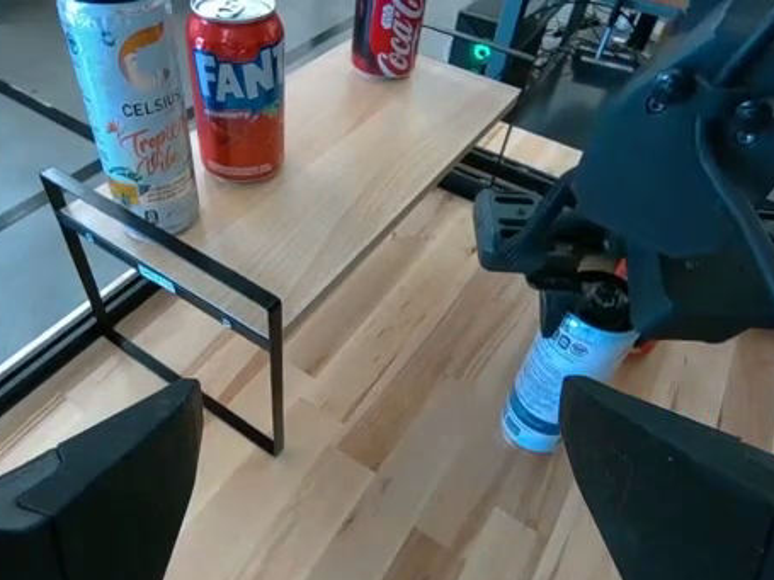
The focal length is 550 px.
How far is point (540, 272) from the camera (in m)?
0.32
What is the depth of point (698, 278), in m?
0.24
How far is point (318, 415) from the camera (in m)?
0.47
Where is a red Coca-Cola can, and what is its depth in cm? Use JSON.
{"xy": [371, 48], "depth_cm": 52.3}
